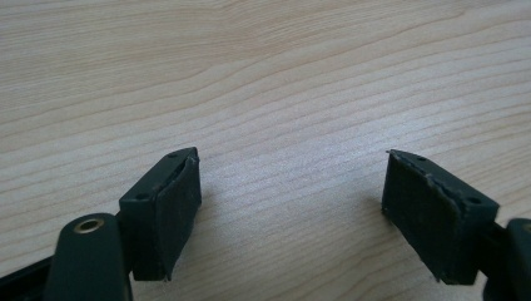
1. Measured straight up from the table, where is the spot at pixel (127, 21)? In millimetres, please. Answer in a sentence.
Its height is 0 millimeters.
